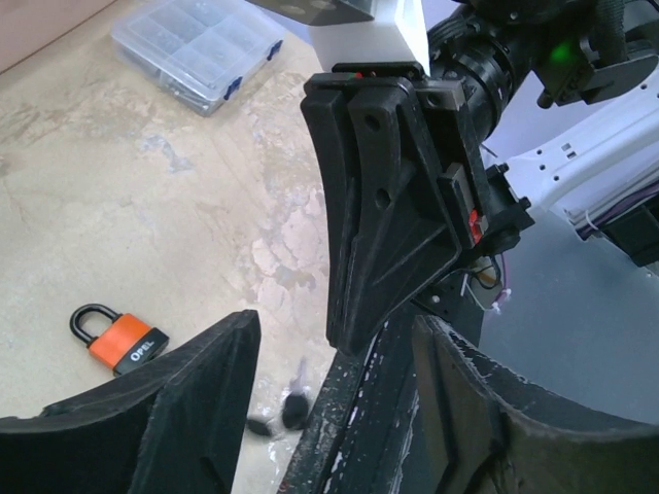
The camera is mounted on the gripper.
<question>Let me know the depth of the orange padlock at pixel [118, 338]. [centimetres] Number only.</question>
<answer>36.0</answer>
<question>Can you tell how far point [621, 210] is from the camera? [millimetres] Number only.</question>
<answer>682</answer>
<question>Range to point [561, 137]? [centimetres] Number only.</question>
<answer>45.0</answer>
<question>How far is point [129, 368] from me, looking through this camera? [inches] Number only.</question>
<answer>13.8</answer>
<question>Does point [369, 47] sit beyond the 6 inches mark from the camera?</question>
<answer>Yes</answer>
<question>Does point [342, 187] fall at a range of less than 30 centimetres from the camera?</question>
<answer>Yes</answer>
